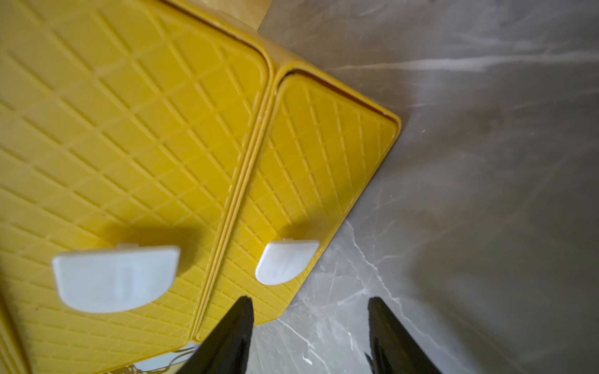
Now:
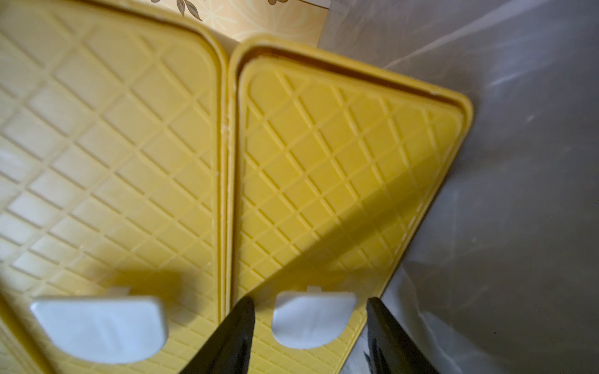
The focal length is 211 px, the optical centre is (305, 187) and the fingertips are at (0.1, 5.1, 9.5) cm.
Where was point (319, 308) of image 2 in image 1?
[294, 252]
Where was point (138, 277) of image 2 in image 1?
[150, 233]
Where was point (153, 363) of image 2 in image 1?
[136, 314]
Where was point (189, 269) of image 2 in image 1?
[199, 226]
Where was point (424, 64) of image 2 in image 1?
[371, 78]
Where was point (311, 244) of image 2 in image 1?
[294, 206]
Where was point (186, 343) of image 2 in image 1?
[174, 292]
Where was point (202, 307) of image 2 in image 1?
[200, 257]
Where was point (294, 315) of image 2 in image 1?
[275, 259]
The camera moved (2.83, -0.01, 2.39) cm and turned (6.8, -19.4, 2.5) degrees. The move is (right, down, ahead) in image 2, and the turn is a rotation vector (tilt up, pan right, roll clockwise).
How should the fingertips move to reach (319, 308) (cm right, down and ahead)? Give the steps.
Same point in image 1: (294, 252)
Lens distortion: small
Corrected for the turn = (294, 252) rotated by (-6.8, 19.4, -2.5) degrees = (372, 283)
Disparity in x = 372 - 319 = 53 px
Pixels from centre = 372 - 305 = 67 px
Depth = (focal length · move right - pixels from centre · move ahead) / disparity = (211 · 2.83 - 67 · 2.39) / 53 = (597.13 - 160.13) / 53 = 437 / 53 = 8.2 cm
Right of the camera ≈ 0.5 cm
Down from the camera ≈ 4.4 cm
From the fingertips = (right, down, depth) - fingertips = (0.5, 4.4, 8.2) - (0.1, 5.1, 9.5) = (0.4, -0.7, -1.3) cm
Would the fingertips close on that exact spot? maybe
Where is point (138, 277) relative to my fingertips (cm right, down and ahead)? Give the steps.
Same point in image 1: (150, 233)
Lens distortion: small
Corrected for the turn = (150, 233) rotated by (-6.8, 19.4, -2.5) degrees = (240, 255)
Disparity in x = 240 - 138 = 102 px
Pixels from centre = 240 - 305 = -65 px
Depth = (focal length · move right - pixels from centre · move ahead) / disparity = (211 · 2.83 - (-65) · 2.39) / 102 = (597.13 - (-155.35)) / 102 = 752.48 / 102 = 7.4 cm
Right of the camera ≈ -5.9 cm
Down from the camera ≈ 2.9 cm
From the fingertips = (right, down, depth) - fingertips = (-5.9, 2.9, 7.4) - (0.1, 5.1, 9.5) = (-6.0, -2.2, -2.1) cm
Would the fingertips close on that exact spot? no
